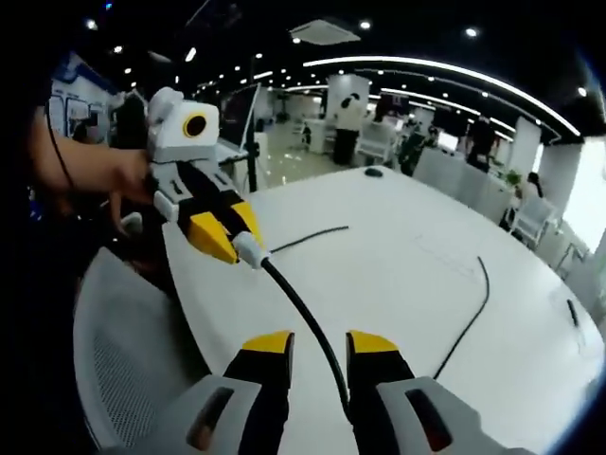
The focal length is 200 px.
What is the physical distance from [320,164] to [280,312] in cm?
357.2

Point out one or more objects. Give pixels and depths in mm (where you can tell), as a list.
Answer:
- gland (248, 250): 139 mm
- cable (298, 307)

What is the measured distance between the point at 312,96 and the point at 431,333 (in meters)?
6.093

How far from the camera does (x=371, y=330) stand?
30.1cm

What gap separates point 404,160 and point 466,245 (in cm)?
224.9

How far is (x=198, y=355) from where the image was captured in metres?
0.245

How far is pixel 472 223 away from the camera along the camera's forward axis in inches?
26.83

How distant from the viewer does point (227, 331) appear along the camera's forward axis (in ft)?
0.905

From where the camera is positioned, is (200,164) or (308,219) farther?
(308,219)

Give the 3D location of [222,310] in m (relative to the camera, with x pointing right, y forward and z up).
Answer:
(-0.153, 0.306, -0.129)

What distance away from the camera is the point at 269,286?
0.362 metres

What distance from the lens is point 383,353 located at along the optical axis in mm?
74

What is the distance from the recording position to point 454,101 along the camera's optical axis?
10.990ft

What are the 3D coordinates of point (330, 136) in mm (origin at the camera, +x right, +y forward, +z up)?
(407, 3825, 2063)

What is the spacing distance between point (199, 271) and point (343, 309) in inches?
11.78

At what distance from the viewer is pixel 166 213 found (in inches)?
5.15

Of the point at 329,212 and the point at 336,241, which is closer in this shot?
the point at 336,241

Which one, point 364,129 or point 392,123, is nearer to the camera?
point 364,129
